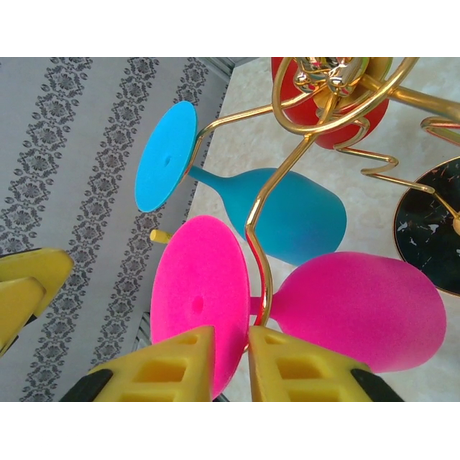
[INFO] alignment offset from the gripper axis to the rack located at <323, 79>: 0.038m to the right and 0.079m up
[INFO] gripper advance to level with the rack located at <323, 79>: 0.062m
